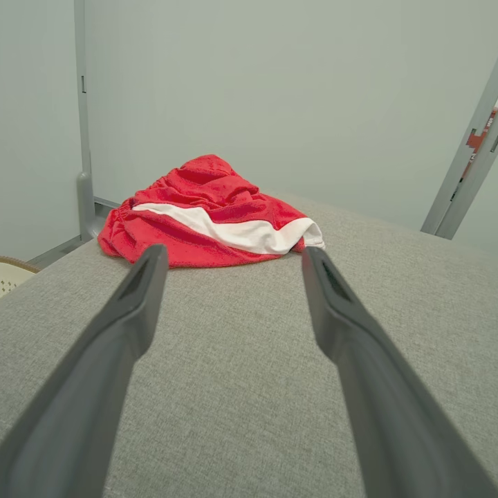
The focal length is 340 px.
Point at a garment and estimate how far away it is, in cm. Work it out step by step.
Pixel: (222, 225)
Edges: (104, 227), (282, 201)
Size in the image = √((282 - 104)² + (227 - 201)²) = 180 px
Physical size ≈ 20.6 cm
Depth = focal length × physical size / size in the image = 340 × 20.6 / 180 = 38.9 cm
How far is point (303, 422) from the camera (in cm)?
21.4
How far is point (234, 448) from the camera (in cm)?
19.9
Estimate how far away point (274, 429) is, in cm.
21.0
